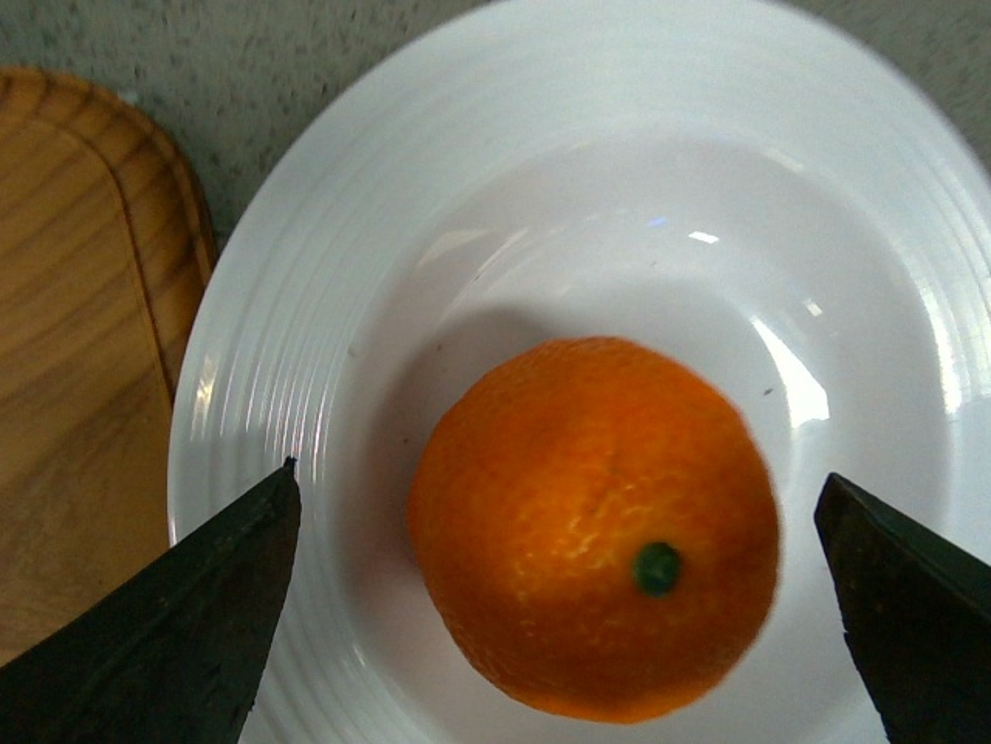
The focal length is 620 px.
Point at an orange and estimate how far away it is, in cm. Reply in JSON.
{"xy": [595, 526], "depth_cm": 9.2}
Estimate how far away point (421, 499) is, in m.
0.111
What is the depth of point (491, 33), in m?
0.127
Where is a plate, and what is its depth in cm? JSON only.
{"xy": [620, 186], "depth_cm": 14.9}
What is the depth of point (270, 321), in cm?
11.8
